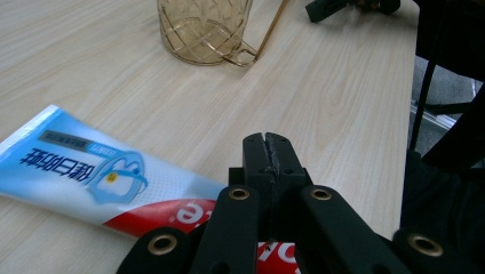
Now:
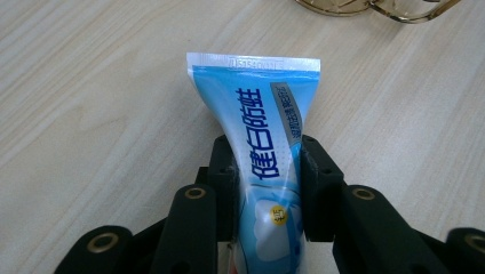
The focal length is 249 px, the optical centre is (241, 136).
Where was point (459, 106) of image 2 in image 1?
[285, 114]
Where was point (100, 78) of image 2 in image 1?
[13, 105]
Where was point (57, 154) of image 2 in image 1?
out of view
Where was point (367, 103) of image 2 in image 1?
[225, 114]
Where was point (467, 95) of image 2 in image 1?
[289, 108]
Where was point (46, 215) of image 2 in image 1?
out of view
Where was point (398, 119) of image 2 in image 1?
[247, 123]
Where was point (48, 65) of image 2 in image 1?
out of view
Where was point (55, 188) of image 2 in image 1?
out of view
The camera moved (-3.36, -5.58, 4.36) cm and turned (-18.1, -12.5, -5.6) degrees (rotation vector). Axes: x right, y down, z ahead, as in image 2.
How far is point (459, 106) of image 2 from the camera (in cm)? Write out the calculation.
Match in image 1: (285, 114)
Lens distortion: small
With the camera's turn undone = (285, 114) rotated by (18.1, 12.5, 5.6) degrees = (358, 33)
Disparity in x = 358 - 459 = -101 px
Pixels from centre = 358 - 241 = 117 px
Depth = (focal length · move right - pixels from centre · move ahead) / disparity = (249 · (-3.36) - 117 · 4.36) / (-101) = (-836.64 - 510.12) / (-101) = -1346.76 / (-101) = 13.3 cm
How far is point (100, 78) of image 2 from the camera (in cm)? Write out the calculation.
Match in image 1: (13, 105)
Lens distortion: small
With the camera's turn undone = (13, 105) rotated by (18.1, 12.5, 5.6) degrees = (88, 12)
Disparity in y = 12 - 78 = -66 px
Pixels from centre = 12 - 136 = -124 px
Depth = (focal length · move down - pixels from centre · move ahead) / disparity = (249 · (-5.58) - (-124) · 4.36) / (-66) = (-1389.42 - (-540.64)) / (-66) = -848.78 / (-66) = 12.9 cm
